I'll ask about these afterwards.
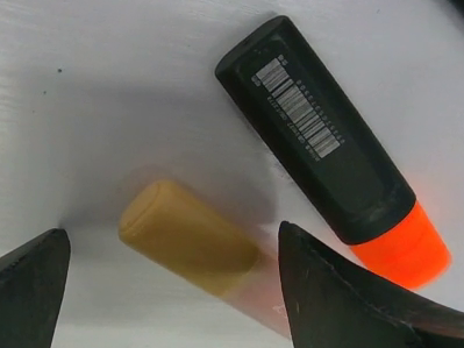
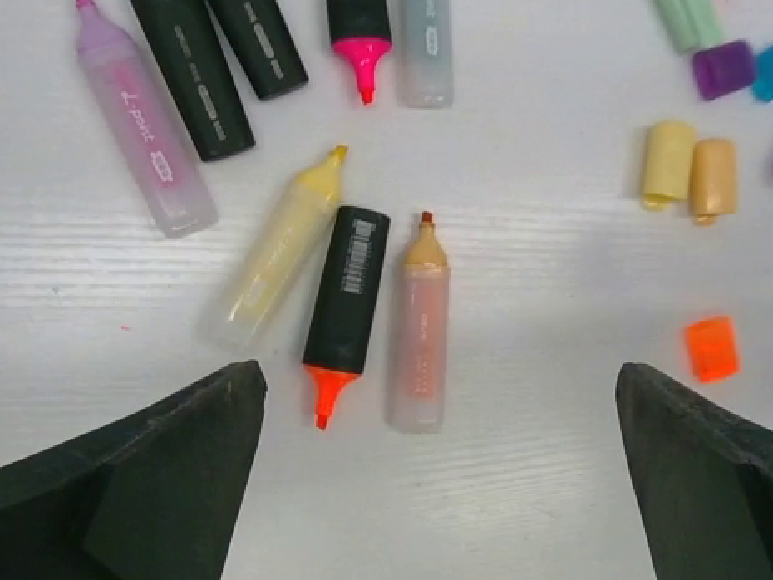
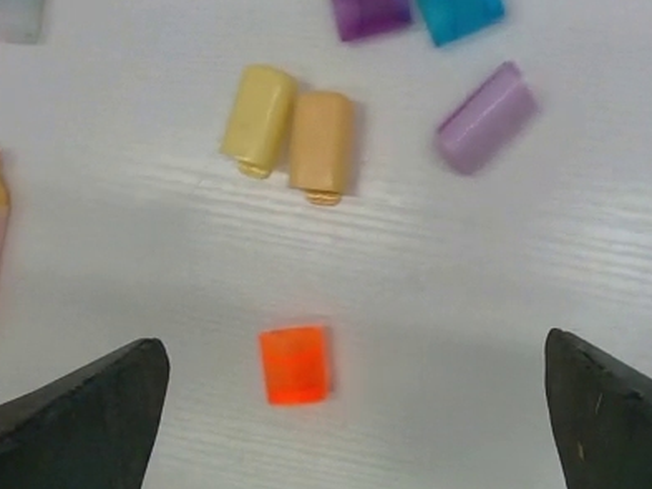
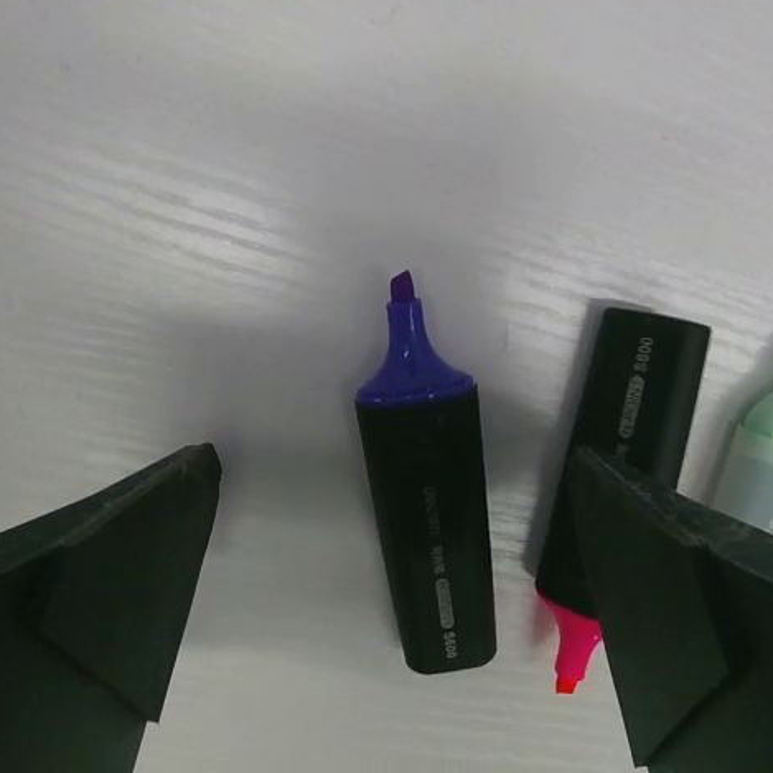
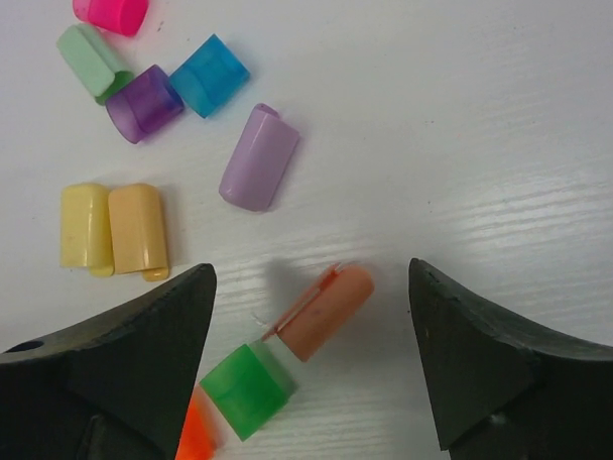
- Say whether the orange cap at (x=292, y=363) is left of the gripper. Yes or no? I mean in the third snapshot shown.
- Yes.
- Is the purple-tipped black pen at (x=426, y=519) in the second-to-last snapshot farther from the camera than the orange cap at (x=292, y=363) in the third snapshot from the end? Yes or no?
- No.
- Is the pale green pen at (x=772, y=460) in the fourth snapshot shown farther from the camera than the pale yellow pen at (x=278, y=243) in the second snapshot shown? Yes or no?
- No.
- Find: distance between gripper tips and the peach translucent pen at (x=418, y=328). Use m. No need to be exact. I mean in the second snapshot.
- Approximately 0.15 metres.
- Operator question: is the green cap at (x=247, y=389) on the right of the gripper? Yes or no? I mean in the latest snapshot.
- No.
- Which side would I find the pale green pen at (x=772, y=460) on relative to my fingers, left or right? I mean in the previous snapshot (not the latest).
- Right.
